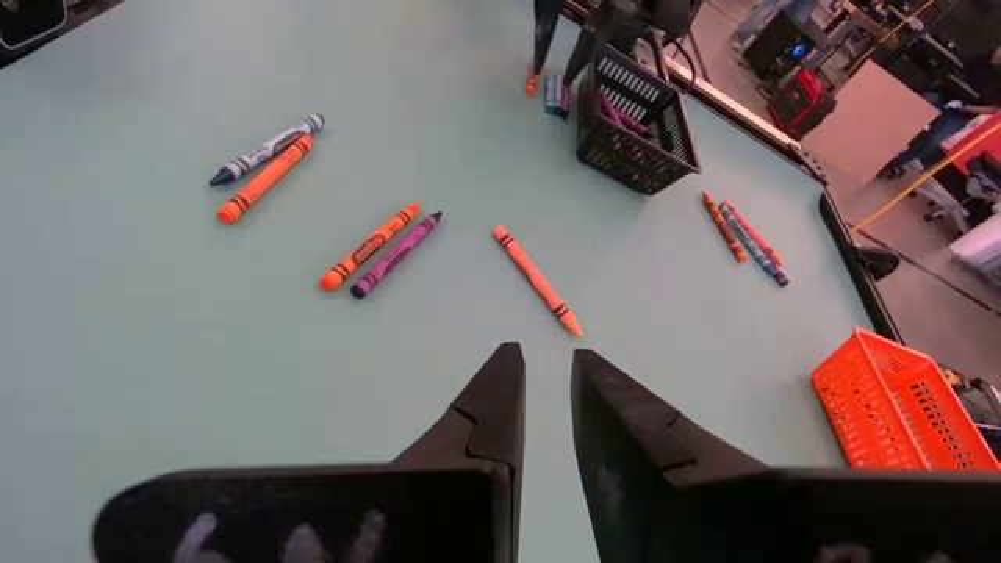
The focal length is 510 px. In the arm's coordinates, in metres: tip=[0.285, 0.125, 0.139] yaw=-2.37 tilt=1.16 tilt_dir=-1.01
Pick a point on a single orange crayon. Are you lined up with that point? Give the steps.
Single orange crayon: pixel (537, 280)
Where the gripper would land, going straight down: (388, 542)
Gap right in the image ≈ 0.070 m
Gap up in the image ≈ 0.166 m
Image right, in the arm's axes = (cos(yaw), sin(yaw)) = (cos(-2.37), sin(-2.37)) = (-0.717, -0.697)
Image up, in the arm's axes = (-sin(yaw), cos(yaw)) = (0.697, -0.717)
Move = gap right × image right + gap up × image up = 0.070 × (-0.717, -0.697) + 0.166 × (0.697, -0.717) = (0.066, -0.168) m
Goal = tip + move = (0.285, 0.125) + (0.066, -0.168) = (0.351, -0.043) m
Length of the move = √(0.066² + (-0.168)²) = 0.180 m
Lined up (within 0.02 m)? 0.180 ≥ 0.02, so no
